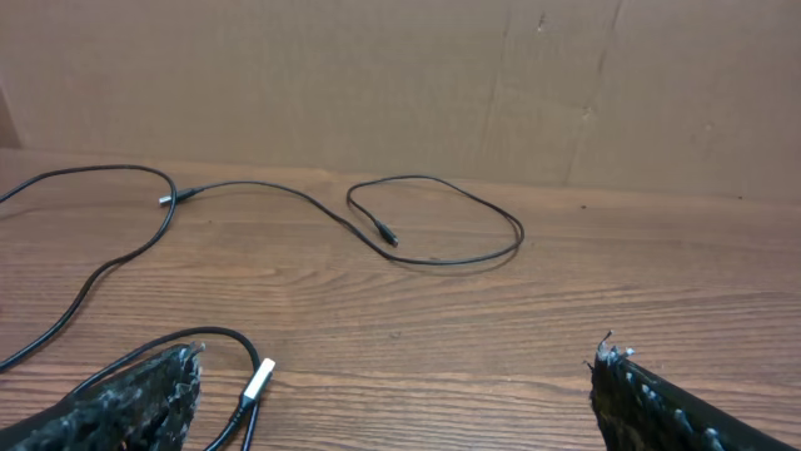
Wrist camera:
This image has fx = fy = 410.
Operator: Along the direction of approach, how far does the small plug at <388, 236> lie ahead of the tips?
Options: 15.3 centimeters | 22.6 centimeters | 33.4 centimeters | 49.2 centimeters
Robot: 33.4 centimeters
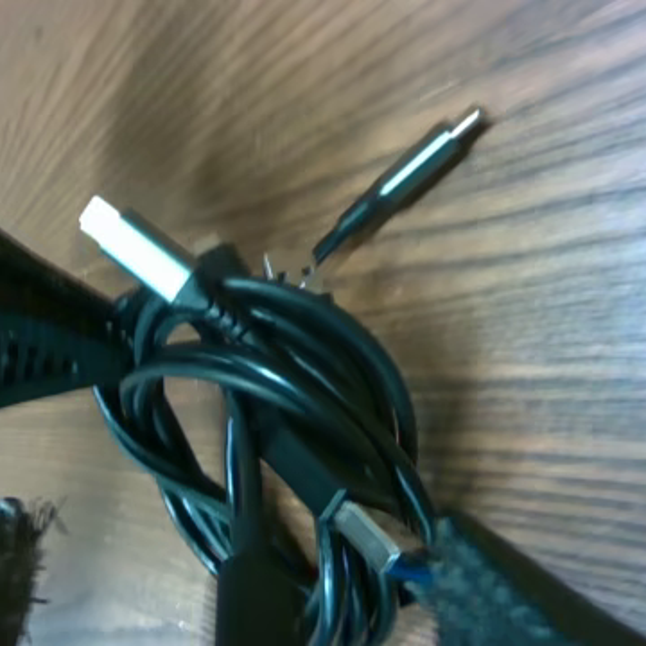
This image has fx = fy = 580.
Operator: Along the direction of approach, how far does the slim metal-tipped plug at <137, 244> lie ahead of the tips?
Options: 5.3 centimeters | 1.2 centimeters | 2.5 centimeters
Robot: 5.3 centimeters
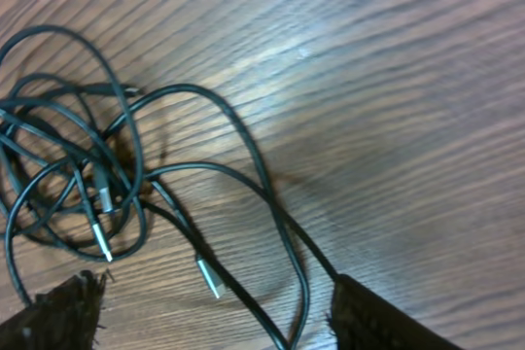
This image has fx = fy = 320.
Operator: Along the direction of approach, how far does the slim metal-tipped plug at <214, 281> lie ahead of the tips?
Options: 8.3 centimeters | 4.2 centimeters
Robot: 8.3 centimeters
